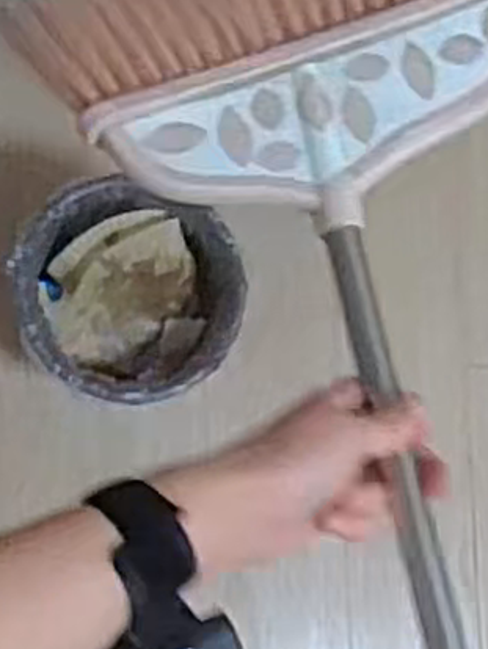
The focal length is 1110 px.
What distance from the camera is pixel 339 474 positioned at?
0.503m

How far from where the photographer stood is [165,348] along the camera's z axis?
123.6cm

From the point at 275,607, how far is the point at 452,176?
1.914ft

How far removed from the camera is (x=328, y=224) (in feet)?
1.844

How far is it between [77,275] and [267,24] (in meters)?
0.614

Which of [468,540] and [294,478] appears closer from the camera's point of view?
[294,478]

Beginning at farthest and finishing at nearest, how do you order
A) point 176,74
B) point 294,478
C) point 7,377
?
point 7,377 > point 176,74 > point 294,478

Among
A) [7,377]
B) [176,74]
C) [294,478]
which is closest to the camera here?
[294,478]

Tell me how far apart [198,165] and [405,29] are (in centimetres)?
13.1

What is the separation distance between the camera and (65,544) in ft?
1.344

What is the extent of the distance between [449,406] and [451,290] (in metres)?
0.147

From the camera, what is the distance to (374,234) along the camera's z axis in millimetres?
1414

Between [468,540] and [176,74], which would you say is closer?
[176,74]

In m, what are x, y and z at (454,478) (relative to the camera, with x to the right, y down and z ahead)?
(0.261, 0.194, 1.405)

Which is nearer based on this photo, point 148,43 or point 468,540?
point 148,43

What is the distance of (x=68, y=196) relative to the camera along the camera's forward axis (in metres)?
1.137

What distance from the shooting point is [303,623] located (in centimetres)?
133.2

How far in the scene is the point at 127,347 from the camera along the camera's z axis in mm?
1218

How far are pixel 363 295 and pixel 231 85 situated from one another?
0.419 feet

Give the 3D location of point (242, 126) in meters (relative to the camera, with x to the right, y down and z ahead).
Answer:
(-0.001, -0.100, 0.570)

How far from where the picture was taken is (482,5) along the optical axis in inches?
23.42

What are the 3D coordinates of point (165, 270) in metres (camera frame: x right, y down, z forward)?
(-0.083, -0.057, 1.171)
